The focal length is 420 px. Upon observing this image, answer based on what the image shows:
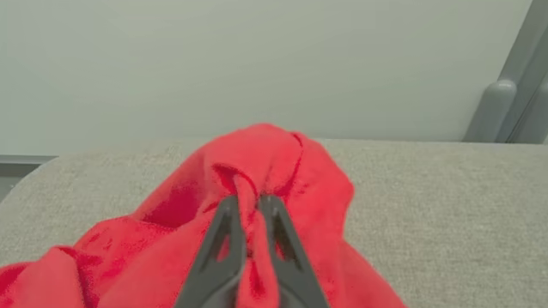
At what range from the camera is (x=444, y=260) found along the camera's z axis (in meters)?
0.22

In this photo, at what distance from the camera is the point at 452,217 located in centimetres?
24.5

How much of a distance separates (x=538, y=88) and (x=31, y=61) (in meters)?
0.69

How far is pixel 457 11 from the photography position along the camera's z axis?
1.666ft

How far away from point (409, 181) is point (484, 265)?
0.07 metres

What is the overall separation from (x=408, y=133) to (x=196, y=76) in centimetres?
31.6

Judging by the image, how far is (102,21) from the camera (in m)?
0.53

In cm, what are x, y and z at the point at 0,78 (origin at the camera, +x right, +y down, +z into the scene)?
(-40.8, -11.4, 59.6)

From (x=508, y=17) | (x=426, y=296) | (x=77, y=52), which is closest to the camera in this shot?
(x=426, y=296)

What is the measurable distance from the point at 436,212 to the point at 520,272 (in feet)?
0.17

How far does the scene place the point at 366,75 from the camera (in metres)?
0.57

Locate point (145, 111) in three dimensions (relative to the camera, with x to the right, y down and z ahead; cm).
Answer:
(-19.5, -6.4, 62.6)

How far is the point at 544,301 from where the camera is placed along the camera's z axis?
206mm

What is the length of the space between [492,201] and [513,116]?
1.326 feet

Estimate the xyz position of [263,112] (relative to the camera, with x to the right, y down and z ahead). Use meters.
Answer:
(-0.017, -0.059, 0.615)

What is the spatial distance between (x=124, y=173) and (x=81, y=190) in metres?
0.03

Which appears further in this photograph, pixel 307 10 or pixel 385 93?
pixel 385 93

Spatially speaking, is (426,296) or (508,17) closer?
(426,296)

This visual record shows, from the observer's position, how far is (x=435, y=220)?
244 millimetres

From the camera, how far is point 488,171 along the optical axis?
0.28 metres

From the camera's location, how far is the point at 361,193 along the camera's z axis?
26.1cm

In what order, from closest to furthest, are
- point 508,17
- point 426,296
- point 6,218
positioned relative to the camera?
point 426,296 < point 6,218 < point 508,17

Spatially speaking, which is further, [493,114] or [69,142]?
[69,142]
